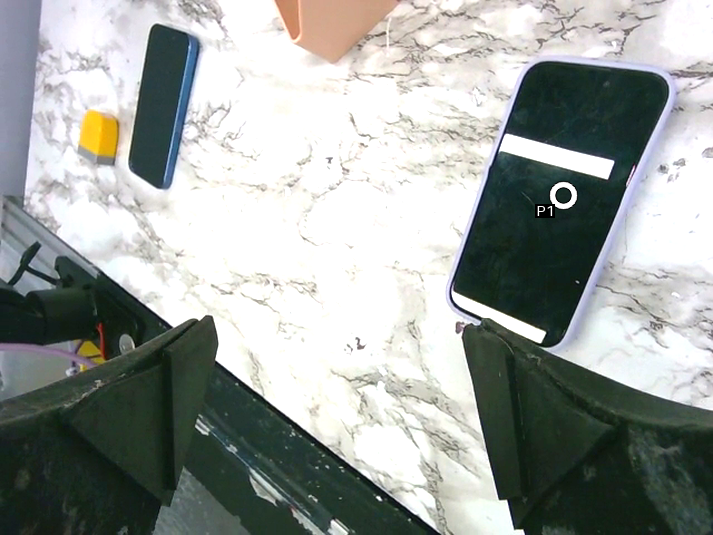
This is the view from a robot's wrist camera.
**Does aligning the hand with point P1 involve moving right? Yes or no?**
Yes.

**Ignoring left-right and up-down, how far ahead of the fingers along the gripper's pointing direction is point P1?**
3.8 inches.

